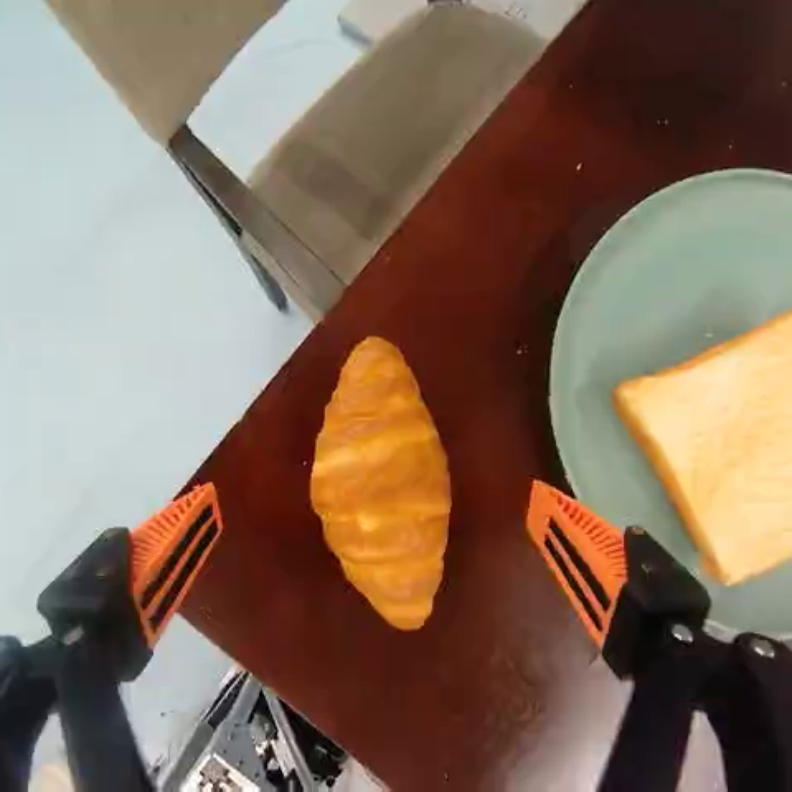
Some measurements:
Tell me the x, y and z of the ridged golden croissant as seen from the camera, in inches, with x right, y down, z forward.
0.1, 1.1, 6.9

